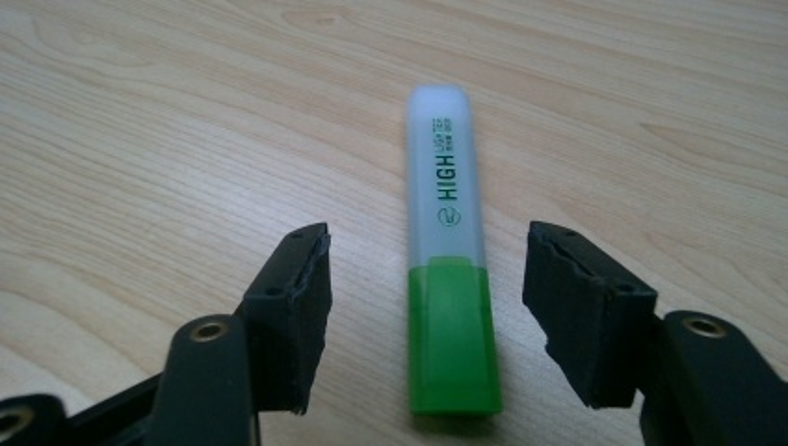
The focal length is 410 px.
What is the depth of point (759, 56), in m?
0.194
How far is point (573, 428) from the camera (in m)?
0.111
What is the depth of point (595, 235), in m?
0.143
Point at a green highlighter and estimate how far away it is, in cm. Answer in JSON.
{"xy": [456, 385], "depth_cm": 10.4}
